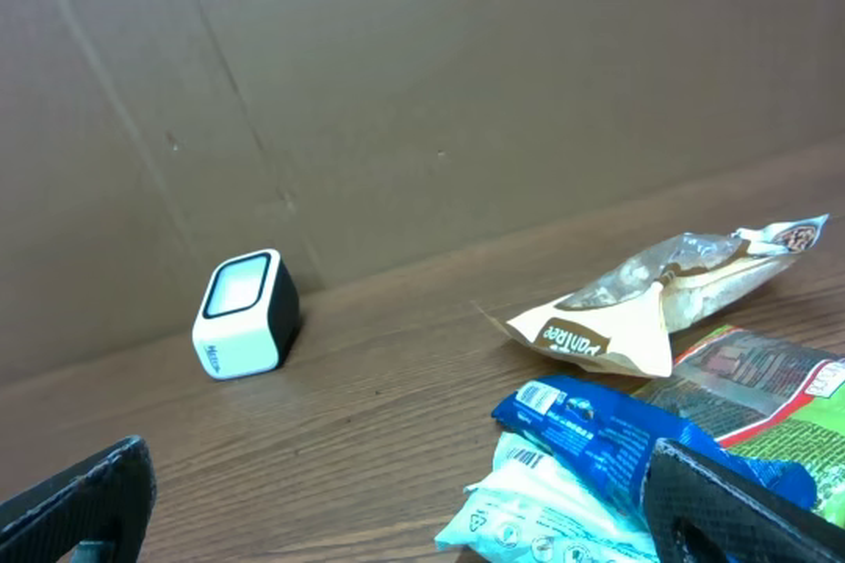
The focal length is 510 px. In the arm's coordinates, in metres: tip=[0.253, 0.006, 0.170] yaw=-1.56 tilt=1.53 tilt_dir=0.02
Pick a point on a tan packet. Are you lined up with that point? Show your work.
Tan packet: pixel (600, 329)
Where the gripper would land, going straight down: below the picture
Offset right in the picture ≈ 0.093 m
Offset up in the picture ≈ 0.217 m
Picture right, in the arm's axes = (cos(yaw), sin(yaw)) = (cos(-1.56), sin(-1.56)) = (0.011, -1.000)
Picture up, in the arm's axes = (-sin(yaw), cos(yaw)) = (1.000, 0.011)
Move = offset right · picture right + offset up · picture up = 0.093 · (0.011, -1.000) + 0.217 · (1.000, 0.011) = (0.218, -0.091) m
Target = tip + move = (0.253, 0.006) + (0.218, -0.091) = (0.471, -0.085) m
Distance to move = √(0.218² + (-0.091)²) = 0.236 m
Lined up (within 0.02 m)? 0.236 ≥ 0.02, so no
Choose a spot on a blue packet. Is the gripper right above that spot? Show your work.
Blue packet: pixel (596, 427)
Where the gripper would land, going straight down: below the picture
Offset right in the picture ≈ 0.060 m
Offset up in the picture ≈ 0.124 m
Picture right, in the arm's axes = (cos(yaw), sin(yaw)) = (cos(-1.56), sin(-1.56)) = (0.011, -1.000)
Picture up, in the arm's axes = (-sin(yaw), cos(yaw)) = (1.000, 0.011)
Move = offset right · picture right + offset up · picture up = 0.060 · (0.011, -1.000) + 0.124 · (1.000, 0.011) = (0.125, -0.059) m
Target = tip + move = (0.253, 0.006) + (0.125, -0.059) = (0.378, -0.053) m
Distance to move = √(0.125² + (-0.059)²) = 0.138 m
Lined up (within 0.02 m)? 0.138 ≥ 0.02, so no
